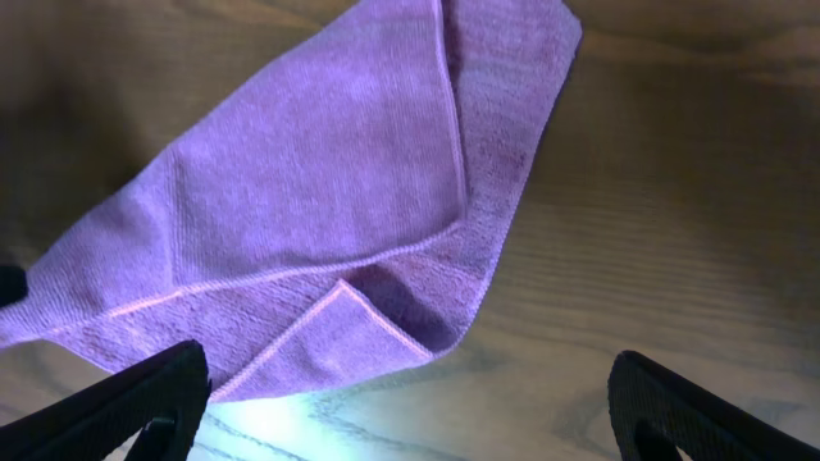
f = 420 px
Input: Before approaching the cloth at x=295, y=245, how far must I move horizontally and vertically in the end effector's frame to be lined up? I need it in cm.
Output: It's 6.5 centimetres left and 3.7 centimetres down.
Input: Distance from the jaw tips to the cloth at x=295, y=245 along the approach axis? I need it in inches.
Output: 5.6 inches forward.
